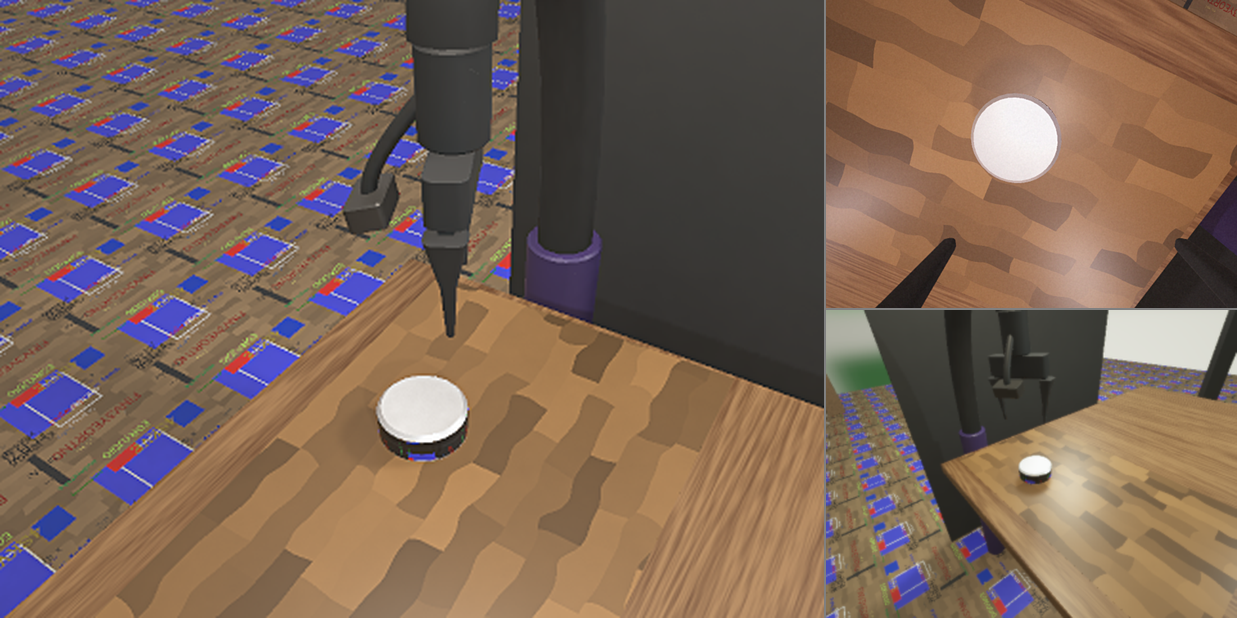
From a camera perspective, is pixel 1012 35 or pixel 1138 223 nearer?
pixel 1012 35

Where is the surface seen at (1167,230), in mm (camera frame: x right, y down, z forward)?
(158, 88, 234)

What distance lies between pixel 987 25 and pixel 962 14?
25mm

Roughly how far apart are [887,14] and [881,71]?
5.4 centimetres

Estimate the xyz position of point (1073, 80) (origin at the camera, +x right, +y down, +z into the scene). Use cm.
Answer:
(4.2, -7.4, 20.3)

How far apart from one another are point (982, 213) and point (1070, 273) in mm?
135

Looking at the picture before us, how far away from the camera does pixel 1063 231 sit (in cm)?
24.6

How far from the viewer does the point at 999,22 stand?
19.6 cm

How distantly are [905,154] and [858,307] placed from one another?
9.86 inches

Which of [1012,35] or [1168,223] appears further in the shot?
[1168,223]

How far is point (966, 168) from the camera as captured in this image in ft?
0.775

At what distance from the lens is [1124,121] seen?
208 mm

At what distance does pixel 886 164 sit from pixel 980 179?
0.366 ft

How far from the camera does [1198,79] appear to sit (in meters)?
0.193

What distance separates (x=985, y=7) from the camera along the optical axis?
19.4cm

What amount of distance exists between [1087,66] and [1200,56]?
0.105m

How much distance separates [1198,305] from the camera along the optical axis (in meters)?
0.453

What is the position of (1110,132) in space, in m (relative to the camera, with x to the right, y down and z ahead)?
(0.083, -0.022, 0.213)

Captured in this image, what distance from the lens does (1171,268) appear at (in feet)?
1.821

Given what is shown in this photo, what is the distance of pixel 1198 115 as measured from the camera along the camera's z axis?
20.1cm
